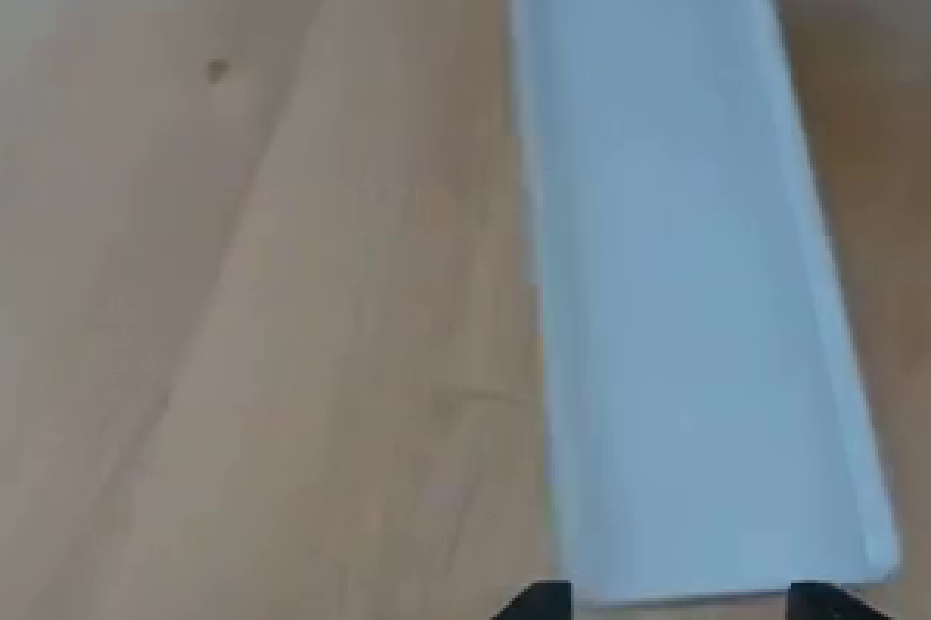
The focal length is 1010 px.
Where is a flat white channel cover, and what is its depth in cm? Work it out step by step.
Location: (687, 261)
Opposite edges: (533, 250), (824, 225)
Size in the image = sqrt((824 - 533)^2 + (250 - 225)^2) = 292 px
Real size: about 5.5 cm
Distance = focal length * real size / size in the image = 1010 * 5.5 / 292 = 19.0 cm
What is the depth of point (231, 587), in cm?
15.6
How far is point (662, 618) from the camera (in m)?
0.157
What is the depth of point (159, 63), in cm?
19.6
